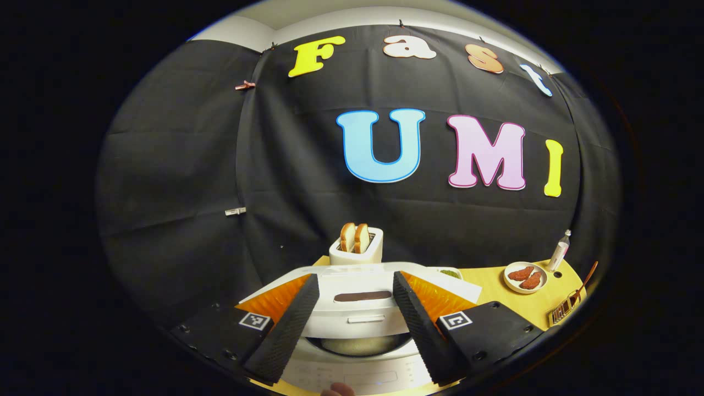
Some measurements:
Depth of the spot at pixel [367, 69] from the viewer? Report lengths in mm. 533 millimetres
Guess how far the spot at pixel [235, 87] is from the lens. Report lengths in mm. 549 millimetres
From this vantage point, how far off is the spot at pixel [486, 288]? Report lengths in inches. 14.4 inches
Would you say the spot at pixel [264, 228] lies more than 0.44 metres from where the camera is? Yep
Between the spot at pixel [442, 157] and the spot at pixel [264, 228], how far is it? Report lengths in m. 0.816 metres
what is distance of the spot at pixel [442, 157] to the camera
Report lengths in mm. 536 millimetres
